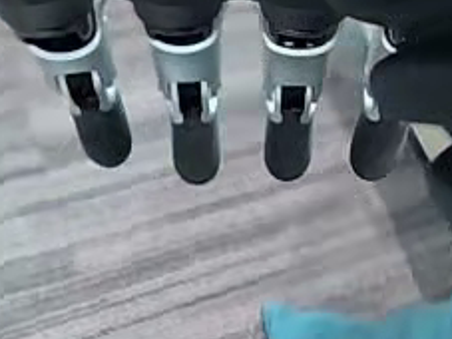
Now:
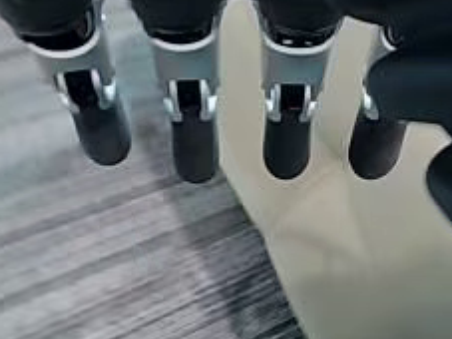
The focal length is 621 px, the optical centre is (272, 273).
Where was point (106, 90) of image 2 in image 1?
on the gripper
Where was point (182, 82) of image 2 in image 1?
on the gripper
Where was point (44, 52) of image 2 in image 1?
on the gripper
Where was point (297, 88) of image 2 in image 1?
on the gripper
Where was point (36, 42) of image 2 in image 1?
on the gripper
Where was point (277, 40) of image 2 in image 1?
on the gripper
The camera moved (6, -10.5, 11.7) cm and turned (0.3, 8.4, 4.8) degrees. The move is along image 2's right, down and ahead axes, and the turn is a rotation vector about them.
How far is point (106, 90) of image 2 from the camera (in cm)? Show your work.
Same point in image 1: it moves with the camera, so can't triangulate
Depth by eye ≈ 15.8 cm
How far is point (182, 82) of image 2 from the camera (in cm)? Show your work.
Same point in image 1: it moves with the camera, so can't triangulate
Depth by eye ≈ 16.8 cm
